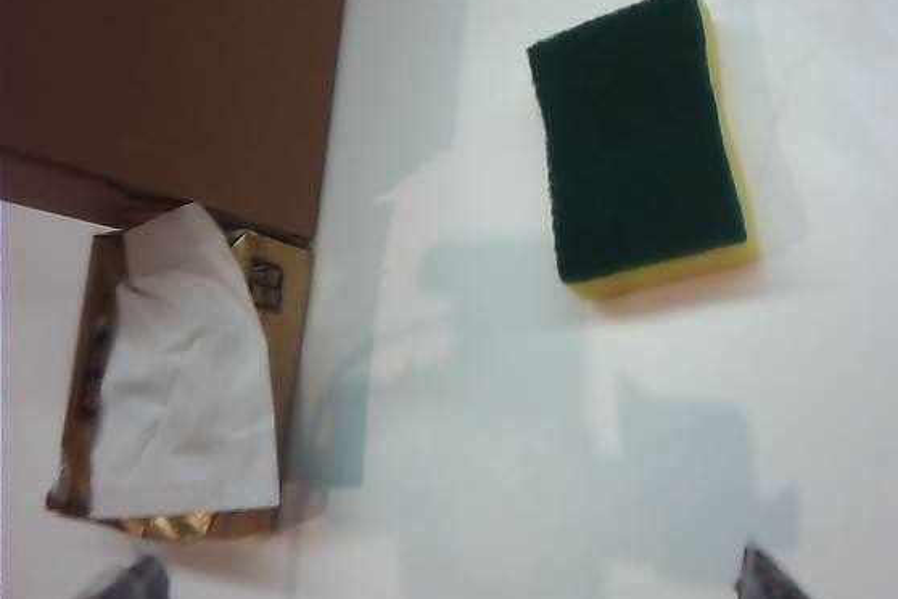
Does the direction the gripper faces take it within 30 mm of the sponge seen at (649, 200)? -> no
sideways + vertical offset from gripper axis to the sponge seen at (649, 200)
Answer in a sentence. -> Aligning the claw with the sponge seen at (649, 200) in the tool frame takes 51 mm to the right and 35 mm down.
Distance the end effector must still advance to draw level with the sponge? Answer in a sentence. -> In the pointing direction, the distance still to close between the jaws and the sponge is 178 mm.
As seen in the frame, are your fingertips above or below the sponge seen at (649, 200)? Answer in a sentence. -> The fingertips appear below the sponge seen at (649, 200) in the frame.
